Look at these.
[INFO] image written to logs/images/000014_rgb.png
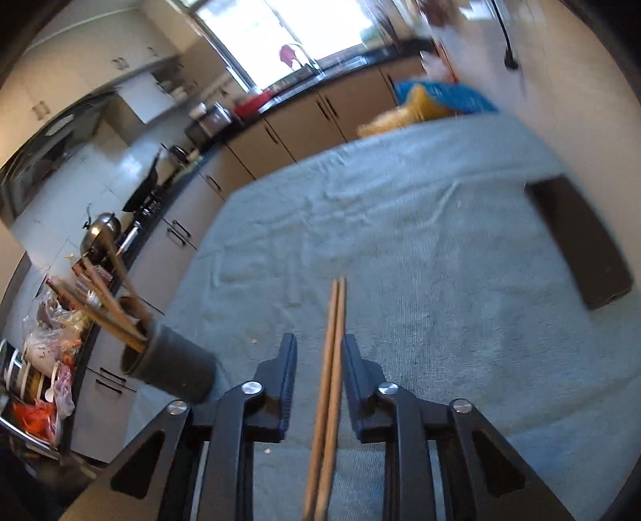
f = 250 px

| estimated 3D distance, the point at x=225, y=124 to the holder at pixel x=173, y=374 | 164.1cm |
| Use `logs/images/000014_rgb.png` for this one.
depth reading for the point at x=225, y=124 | 133.0cm |
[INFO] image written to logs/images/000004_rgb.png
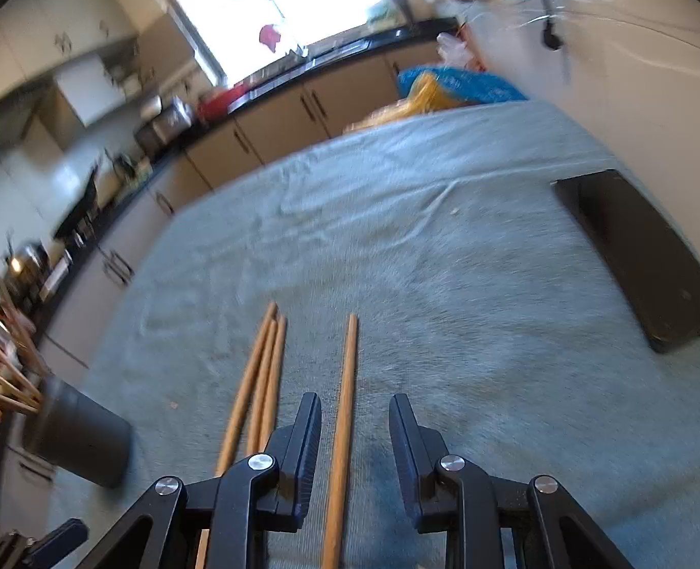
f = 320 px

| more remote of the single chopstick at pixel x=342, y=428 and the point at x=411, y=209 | the point at x=411, y=209 |
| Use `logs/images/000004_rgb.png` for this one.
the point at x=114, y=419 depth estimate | 20.7cm |
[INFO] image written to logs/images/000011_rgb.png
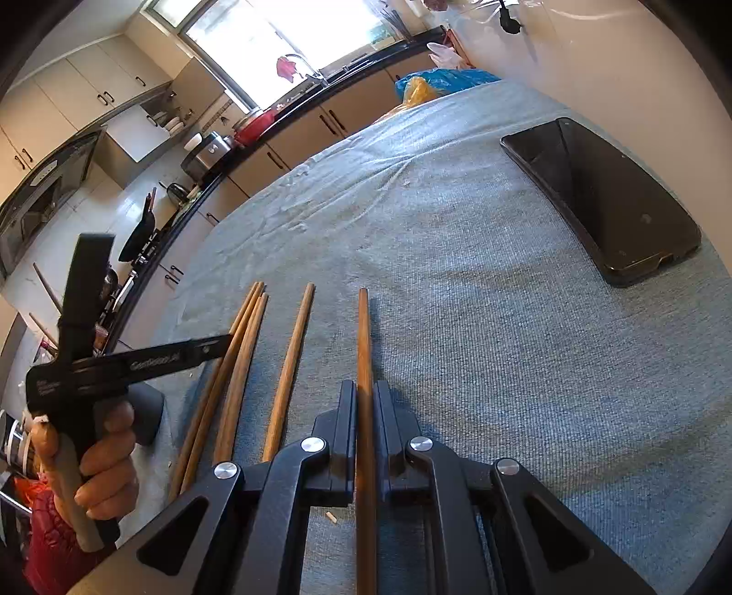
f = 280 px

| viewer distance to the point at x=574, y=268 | 10.4cm |
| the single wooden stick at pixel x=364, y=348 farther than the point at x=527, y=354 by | 3.7cm |
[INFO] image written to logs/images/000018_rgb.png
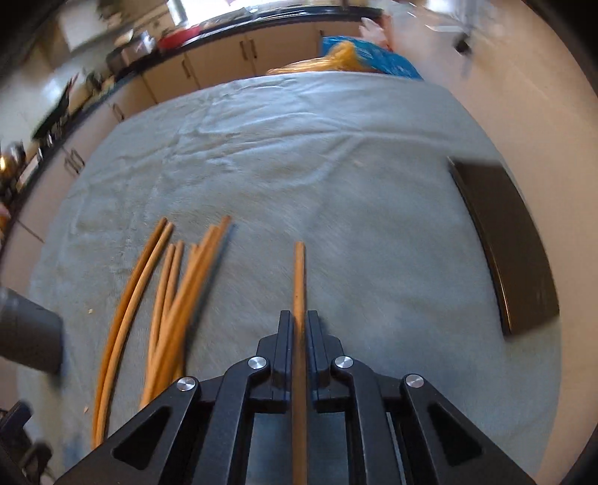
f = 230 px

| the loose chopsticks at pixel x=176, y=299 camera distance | 13.5cm |
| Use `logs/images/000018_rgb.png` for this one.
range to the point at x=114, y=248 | 17.9cm |
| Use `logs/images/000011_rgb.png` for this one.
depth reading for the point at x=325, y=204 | 28.4cm |
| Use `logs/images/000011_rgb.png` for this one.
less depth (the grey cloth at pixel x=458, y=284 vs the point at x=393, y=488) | the point at x=393, y=488 |
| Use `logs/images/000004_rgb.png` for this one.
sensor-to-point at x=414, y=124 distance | 39.7cm |
